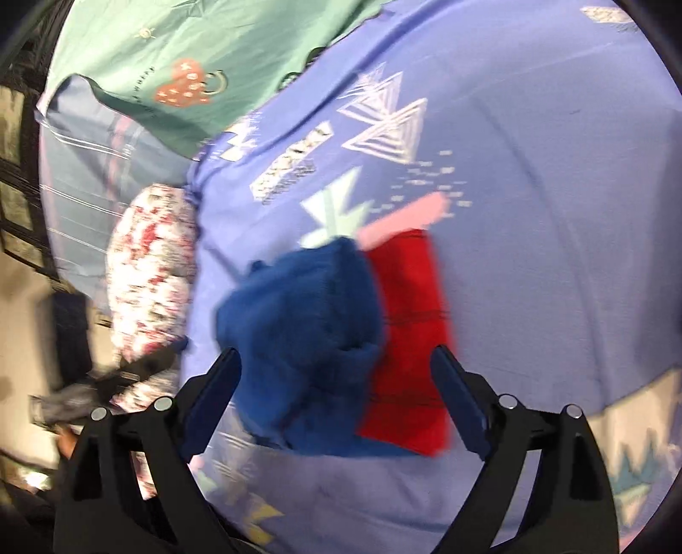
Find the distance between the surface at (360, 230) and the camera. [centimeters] 23.6 centimeters.
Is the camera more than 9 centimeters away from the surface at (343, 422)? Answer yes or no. Yes.
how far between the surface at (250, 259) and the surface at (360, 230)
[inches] 7.3 inches.
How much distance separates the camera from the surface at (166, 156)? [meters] 0.454 meters.
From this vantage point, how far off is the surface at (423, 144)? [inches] 8.1 inches.
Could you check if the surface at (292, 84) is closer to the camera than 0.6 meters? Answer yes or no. Yes.
